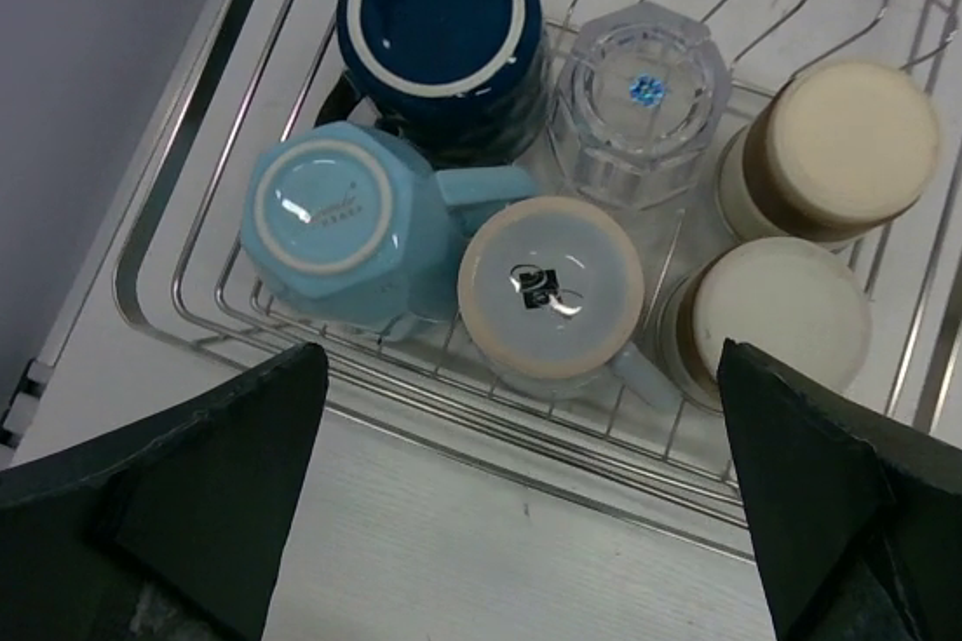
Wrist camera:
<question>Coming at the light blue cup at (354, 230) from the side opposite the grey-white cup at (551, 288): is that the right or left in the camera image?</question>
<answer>left</answer>
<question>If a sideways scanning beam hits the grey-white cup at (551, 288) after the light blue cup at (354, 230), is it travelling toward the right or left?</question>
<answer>right</answer>
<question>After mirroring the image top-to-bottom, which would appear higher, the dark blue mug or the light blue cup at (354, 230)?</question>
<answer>the light blue cup</answer>
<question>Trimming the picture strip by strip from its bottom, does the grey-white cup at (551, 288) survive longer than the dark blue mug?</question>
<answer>no</answer>
